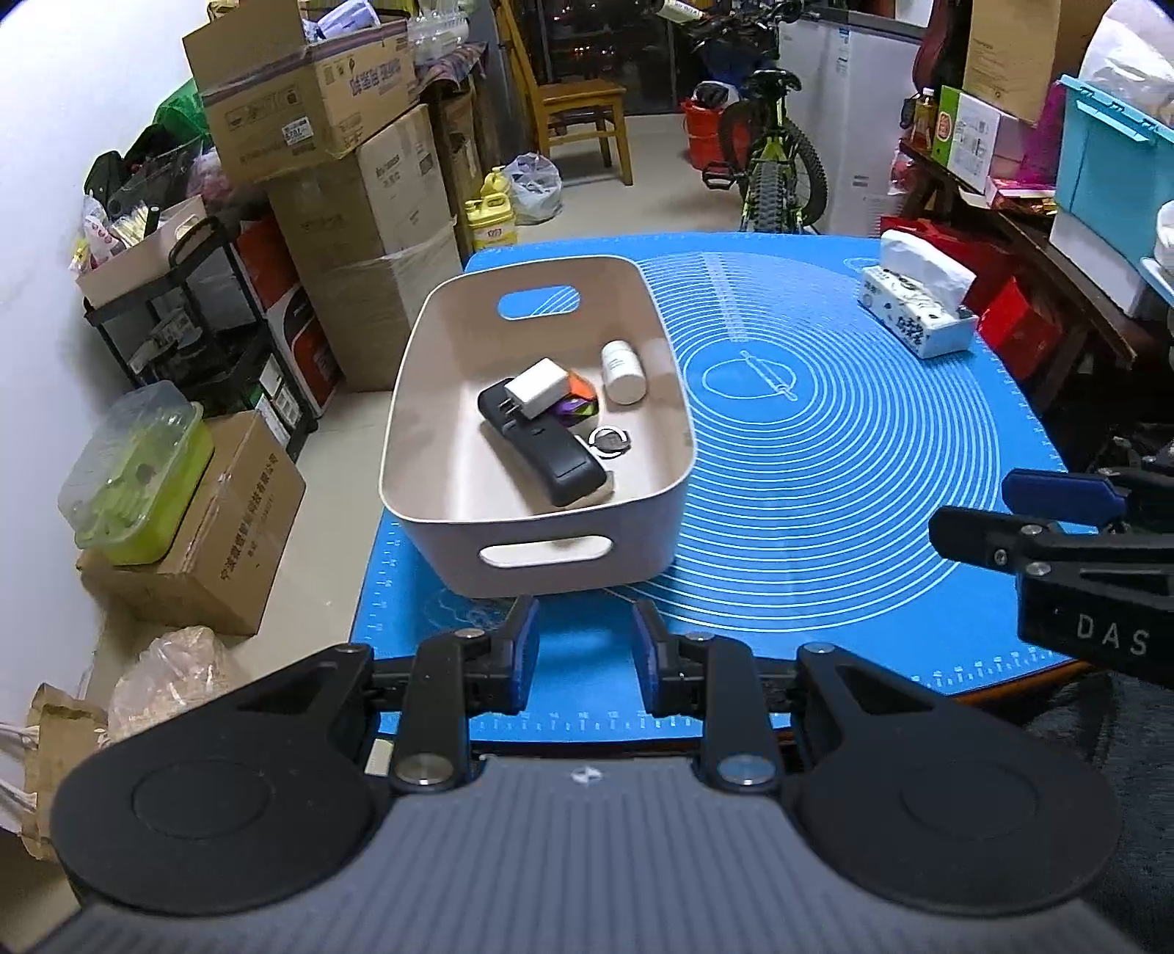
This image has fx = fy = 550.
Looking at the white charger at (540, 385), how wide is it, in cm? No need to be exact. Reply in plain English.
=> The physical width of the white charger at (540, 385) comes out to 5 cm.
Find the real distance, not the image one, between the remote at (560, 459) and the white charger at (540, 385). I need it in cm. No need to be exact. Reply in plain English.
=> Measured point to point, the remote at (560, 459) and the white charger at (540, 385) are 8 cm apart.
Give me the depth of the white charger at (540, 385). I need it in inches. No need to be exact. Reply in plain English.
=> The distance between the lens and the white charger at (540, 385) is 18 in.
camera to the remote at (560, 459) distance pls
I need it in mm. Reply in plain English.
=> The remote at (560, 459) lies at roughly 420 mm from the camera.
